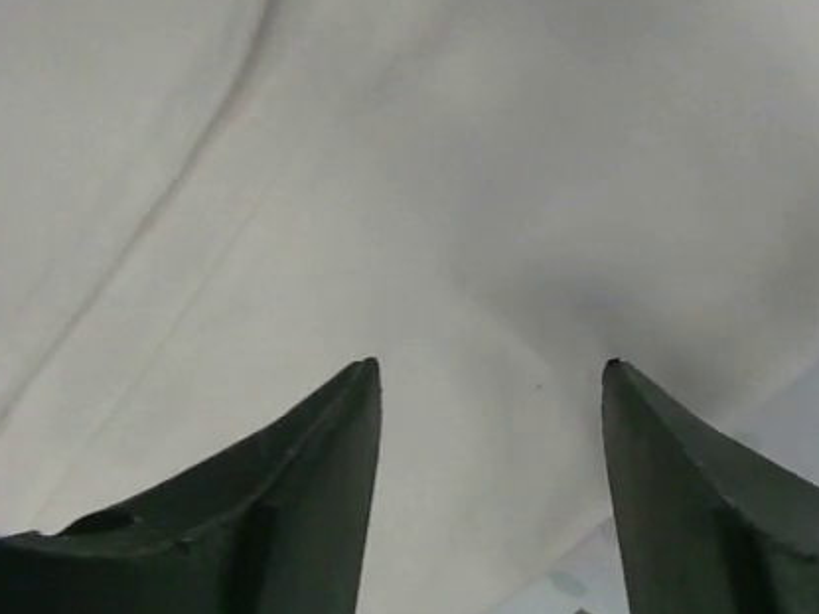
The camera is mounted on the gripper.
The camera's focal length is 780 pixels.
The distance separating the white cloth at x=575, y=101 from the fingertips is 6.2 cm.
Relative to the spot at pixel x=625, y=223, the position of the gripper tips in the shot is lower.
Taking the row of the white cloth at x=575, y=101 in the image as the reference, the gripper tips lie below it.
